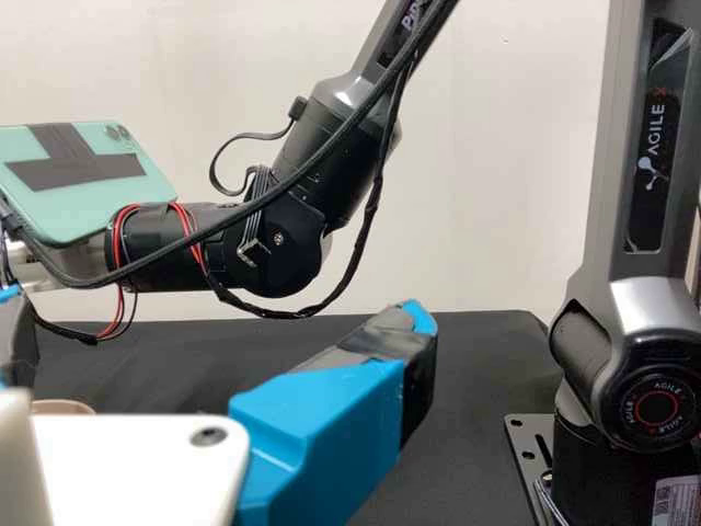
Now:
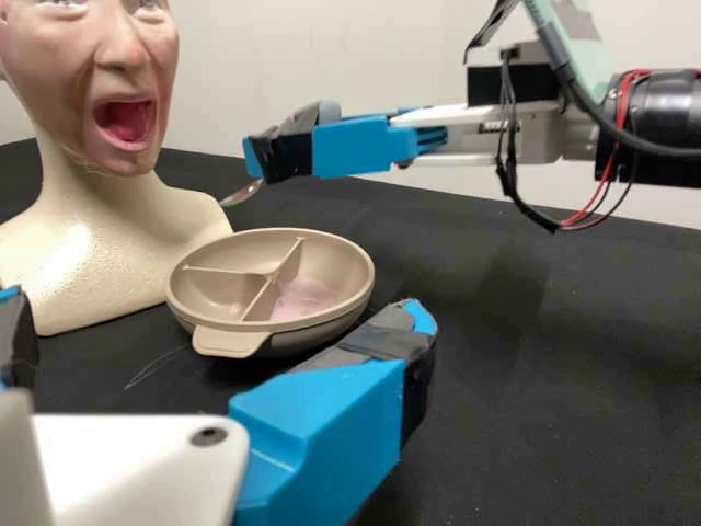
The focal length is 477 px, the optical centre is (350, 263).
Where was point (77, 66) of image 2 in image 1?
out of view
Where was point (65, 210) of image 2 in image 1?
out of view
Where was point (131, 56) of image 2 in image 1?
out of view
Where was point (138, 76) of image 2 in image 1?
out of view
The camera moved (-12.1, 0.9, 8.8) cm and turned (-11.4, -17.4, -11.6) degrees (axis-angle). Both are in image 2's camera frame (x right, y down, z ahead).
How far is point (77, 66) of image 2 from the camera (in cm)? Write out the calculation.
Same point in image 1: out of view, so can't triangulate
Estimated depth: about 26.4 cm
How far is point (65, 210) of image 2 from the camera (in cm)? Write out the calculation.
Same point in image 1: out of view, so can't triangulate
Estimated depth: about 35.7 cm
